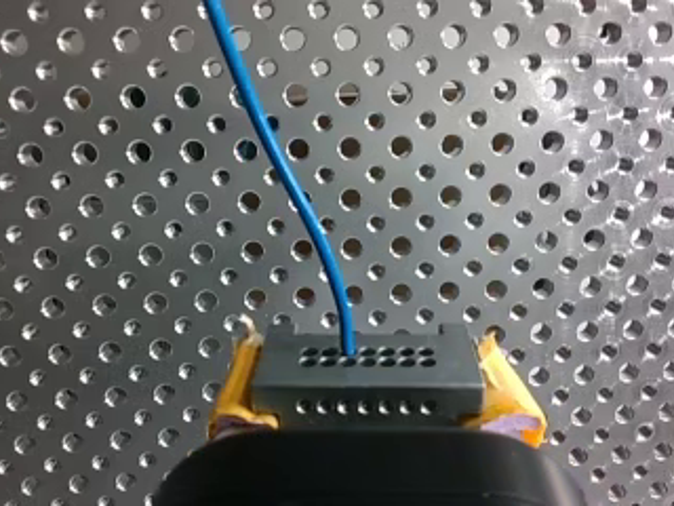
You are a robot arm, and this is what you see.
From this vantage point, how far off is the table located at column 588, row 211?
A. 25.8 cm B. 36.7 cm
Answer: A. 25.8 cm
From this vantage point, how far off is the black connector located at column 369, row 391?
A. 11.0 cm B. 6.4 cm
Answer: A. 11.0 cm
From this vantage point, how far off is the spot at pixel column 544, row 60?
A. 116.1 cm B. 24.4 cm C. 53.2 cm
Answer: B. 24.4 cm
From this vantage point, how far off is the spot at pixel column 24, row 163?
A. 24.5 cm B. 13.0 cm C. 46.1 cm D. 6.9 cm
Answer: A. 24.5 cm
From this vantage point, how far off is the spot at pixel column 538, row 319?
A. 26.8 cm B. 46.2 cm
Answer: A. 26.8 cm
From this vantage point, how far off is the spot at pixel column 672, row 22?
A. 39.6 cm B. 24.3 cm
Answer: B. 24.3 cm
